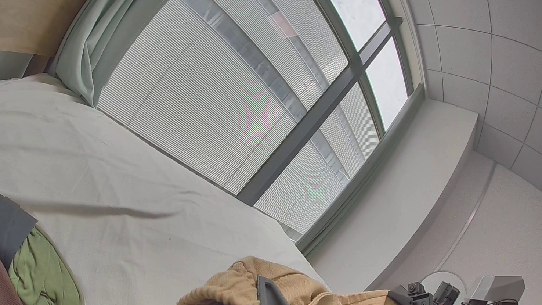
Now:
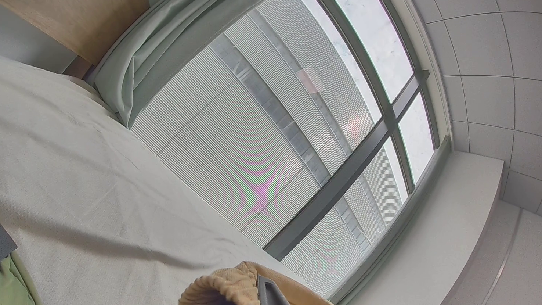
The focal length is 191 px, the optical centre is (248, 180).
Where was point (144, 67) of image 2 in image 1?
[98, 49]
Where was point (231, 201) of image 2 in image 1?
[200, 156]
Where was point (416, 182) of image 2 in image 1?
[387, 126]
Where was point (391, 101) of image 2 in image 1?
[358, 49]
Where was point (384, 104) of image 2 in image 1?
[350, 52]
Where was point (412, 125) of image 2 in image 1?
[382, 71]
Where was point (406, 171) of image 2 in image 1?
[375, 115]
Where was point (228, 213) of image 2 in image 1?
[199, 167]
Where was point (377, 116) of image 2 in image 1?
[346, 62]
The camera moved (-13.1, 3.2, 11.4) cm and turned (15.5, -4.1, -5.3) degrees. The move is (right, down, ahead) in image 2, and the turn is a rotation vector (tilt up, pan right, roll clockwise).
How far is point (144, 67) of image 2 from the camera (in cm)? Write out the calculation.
Match in image 1: (98, 49)
Lens distortion: too large to triangulate
Estimated depth ≈ 72.1 cm
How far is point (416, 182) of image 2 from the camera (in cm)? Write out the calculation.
Match in image 1: (387, 126)
Lens distortion: too large to triangulate
Estimated depth ≈ 186.8 cm
